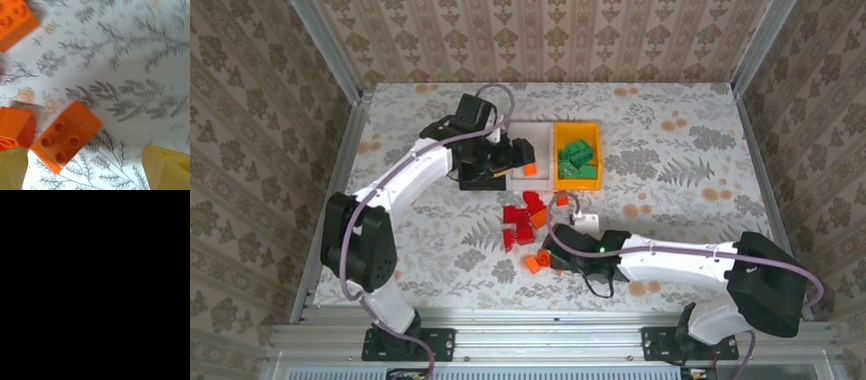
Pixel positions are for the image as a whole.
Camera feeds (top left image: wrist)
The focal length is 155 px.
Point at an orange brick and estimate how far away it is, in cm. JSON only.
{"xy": [66, 136], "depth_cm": 12.2}
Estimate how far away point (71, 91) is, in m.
0.144
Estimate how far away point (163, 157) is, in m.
0.073
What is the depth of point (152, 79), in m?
0.134
